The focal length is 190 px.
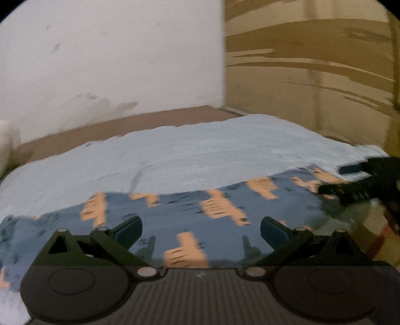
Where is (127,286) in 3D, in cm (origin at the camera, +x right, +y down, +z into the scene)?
(-2.2, 3.4, 4.5)

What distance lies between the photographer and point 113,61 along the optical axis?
3.519 ft

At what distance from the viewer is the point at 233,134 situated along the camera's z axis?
0.58 m

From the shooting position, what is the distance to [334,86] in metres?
0.58

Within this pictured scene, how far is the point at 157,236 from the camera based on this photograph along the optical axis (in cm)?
22.3

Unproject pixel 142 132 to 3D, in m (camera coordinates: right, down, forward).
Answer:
(-0.209, -0.141, 0.627)

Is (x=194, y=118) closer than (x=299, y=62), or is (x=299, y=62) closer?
(x=299, y=62)

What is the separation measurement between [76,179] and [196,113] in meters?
0.97

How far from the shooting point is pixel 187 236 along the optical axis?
0.22m

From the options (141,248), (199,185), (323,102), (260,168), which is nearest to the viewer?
(141,248)

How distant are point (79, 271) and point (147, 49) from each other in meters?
1.48

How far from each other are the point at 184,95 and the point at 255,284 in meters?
1.51

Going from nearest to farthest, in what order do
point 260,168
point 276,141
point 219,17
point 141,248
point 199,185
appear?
point 141,248
point 199,185
point 260,168
point 276,141
point 219,17

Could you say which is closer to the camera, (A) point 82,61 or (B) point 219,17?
(A) point 82,61

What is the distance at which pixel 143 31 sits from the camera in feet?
3.40

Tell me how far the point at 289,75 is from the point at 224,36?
2.656 ft

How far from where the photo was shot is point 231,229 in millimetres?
229

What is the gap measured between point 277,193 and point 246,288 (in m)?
0.27

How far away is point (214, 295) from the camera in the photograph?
0.04 meters

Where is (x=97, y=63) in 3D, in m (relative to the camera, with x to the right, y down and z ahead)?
(-0.756, -0.801, 1.034)

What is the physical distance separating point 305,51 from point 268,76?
0.32m

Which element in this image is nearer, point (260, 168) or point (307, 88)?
point (260, 168)

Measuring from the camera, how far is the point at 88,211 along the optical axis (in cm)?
26.1
